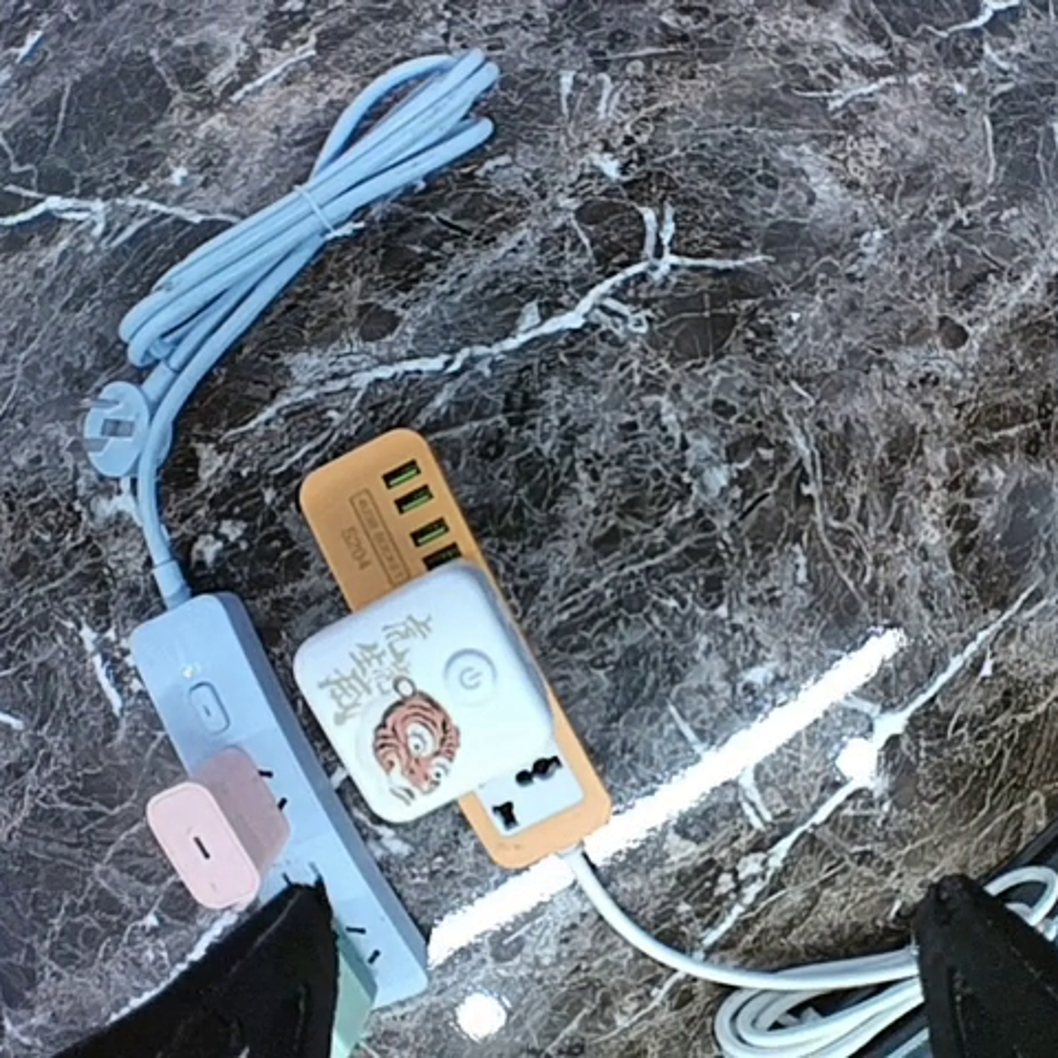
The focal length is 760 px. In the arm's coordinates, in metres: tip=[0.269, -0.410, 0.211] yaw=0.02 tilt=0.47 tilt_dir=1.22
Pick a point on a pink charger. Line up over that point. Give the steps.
Pink charger: at (219, 825)
Where the gripper would land: (561, 743)
Offset right in the picture ≈ -0.107 m
Offset up in the picture ≈ -0.032 m
Picture right, in the arm's axes = (cos(yaw), sin(yaw)) = (cos(0.02), sin(0.02)) = (1.000, 0.020)
Picture up, in the arm's axes = (-sin(yaw), cos(yaw)) = (-0.020, 1.000)
Move = offset right × picture right + offset up × picture up = -0.107 × (1.000, 0.020) + (-0.032) × (-0.020, 1.000) = (-0.106, -0.034) m
New position = tip + move = (0.269, -0.410) + (-0.106, -0.034) = (0.163, -0.444) m
Length of the move = √((-0.106)² + (-0.034)²) = 0.111 m
Lined up before the move (within 0.02 m)? 0.111 ≥ 0.02, so no
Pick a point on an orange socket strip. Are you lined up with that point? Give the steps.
Orange socket strip: at (380, 505)
Where the gripper would land: (561, 743)
Offset right in the picture ≈ -0.055 m
Offset up in the picture ≈ 0.067 m
Picture right, in the arm's axes = (cos(yaw), sin(yaw)) = (cos(0.02), sin(0.02)) = (1.000, 0.020)
Picture up, in the arm's axes = (-sin(yaw), cos(yaw)) = (-0.020, 1.000)
Move = offset right × picture right + offset up × picture up = -0.055 × (1.000, 0.020) + 0.067 × (-0.020, 1.000) = (-0.056, 0.066) m
New position = tip + move = (0.269, -0.410) + (-0.056, 0.066) = (0.213, -0.344) m
Length of the move = √((-0.056)² + 0.066²) = 0.087 m
Lined up (within 0.02 m)? 0.087 ≥ 0.02, so no
